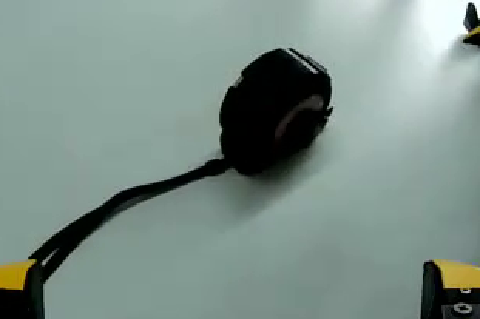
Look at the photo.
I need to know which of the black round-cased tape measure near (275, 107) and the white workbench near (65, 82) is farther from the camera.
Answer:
the white workbench
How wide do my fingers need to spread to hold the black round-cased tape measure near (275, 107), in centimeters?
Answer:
9.9 cm
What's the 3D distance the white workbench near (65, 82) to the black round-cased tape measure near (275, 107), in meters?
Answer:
0.220 m
